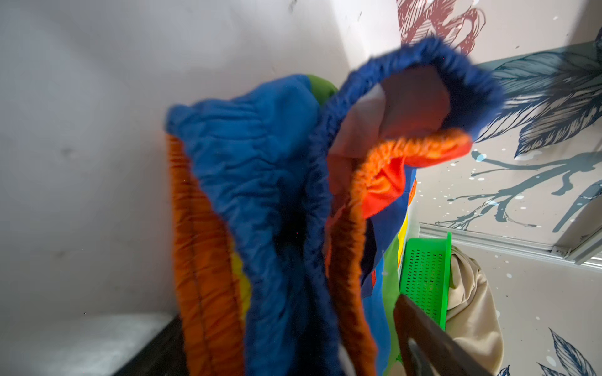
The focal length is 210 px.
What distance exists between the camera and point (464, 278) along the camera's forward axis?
0.456m

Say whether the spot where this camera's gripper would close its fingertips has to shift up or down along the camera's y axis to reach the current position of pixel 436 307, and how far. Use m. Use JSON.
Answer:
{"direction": "down", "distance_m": 0.207}

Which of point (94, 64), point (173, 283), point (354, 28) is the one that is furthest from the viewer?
point (354, 28)

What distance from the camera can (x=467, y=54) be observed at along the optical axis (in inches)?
14.63

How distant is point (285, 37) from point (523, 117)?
54.9 centimetres

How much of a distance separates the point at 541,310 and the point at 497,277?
11.6cm

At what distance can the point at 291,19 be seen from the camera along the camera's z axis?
127 millimetres

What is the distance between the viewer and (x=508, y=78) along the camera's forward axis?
0.379m

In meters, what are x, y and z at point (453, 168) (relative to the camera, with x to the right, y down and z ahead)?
(0.433, -0.040, 0.596)

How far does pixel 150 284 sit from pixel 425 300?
0.576 m

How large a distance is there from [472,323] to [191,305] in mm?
567

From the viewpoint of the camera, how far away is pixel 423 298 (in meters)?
0.490

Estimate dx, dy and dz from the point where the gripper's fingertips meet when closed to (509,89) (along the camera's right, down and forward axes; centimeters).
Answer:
(39.2, -21.5, 30.0)

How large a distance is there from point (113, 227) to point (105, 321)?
0.094 ft

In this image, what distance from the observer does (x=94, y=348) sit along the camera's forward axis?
0.067m

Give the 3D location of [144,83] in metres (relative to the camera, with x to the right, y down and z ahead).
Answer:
(-0.052, -0.031, 0.070)

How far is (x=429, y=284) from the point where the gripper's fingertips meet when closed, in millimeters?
531

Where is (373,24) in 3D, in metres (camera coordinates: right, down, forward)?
(0.084, -0.169, 0.241)

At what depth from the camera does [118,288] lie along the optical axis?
7.0 centimetres

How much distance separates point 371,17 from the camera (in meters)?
0.232

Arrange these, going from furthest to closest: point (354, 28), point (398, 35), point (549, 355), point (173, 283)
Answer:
point (549, 355) → point (398, 35) → point (354, 28) → point (173, 283)

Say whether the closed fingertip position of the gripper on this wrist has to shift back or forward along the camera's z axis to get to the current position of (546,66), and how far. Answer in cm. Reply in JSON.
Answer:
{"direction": "forward", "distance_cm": 25.3}

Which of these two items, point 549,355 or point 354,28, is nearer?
point 354,28

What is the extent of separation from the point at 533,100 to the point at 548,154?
0.518 ft

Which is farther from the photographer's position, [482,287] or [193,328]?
[482,287]

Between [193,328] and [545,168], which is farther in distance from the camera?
[545,168]

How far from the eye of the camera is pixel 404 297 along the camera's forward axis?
8.9cm
